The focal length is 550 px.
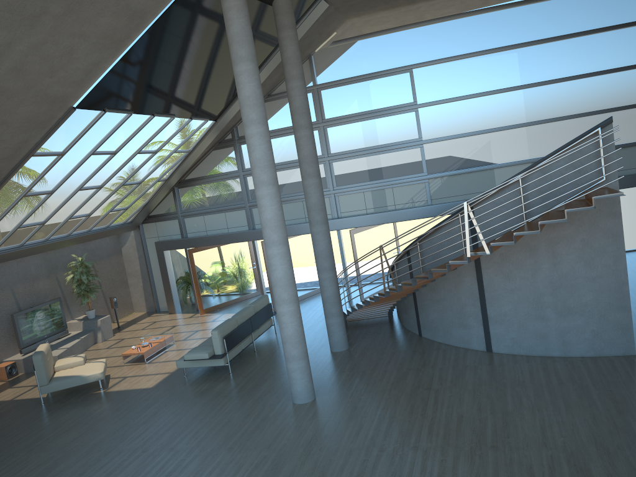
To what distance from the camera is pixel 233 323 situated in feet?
36.3

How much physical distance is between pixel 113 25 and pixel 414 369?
7106 millimetres

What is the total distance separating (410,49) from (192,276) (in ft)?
28.3

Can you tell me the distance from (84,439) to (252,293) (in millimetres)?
9020

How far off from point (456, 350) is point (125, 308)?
1173cm

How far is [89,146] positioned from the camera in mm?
10549

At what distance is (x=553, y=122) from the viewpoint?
1329 cm

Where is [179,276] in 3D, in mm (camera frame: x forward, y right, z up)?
(19174, -4811, -1308)

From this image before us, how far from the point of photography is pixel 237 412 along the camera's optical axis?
346 inches

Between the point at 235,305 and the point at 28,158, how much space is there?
8.41 meters

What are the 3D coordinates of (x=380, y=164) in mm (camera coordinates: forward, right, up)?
(14127, 1601, 1904)

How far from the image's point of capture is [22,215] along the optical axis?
11299mm

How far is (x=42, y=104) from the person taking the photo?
8.43 metres

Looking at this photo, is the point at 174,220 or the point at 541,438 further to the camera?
the point at 174,220

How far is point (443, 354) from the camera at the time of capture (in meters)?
9.80

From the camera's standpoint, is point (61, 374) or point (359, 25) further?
point (359, 25)

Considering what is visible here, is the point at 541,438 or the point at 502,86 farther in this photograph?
the point at 502,86

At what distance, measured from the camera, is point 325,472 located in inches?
260

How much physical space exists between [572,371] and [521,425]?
5.99ft

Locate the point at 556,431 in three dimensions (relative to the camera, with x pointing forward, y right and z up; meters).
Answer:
(6.66, 2.89, -2.33)

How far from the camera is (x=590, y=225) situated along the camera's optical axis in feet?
27.4

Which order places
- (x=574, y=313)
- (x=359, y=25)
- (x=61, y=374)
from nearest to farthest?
(x=574, y=313) < (x=61, y=374) < (x=359, y=25)

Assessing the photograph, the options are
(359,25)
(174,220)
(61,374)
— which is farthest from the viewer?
(174,220)
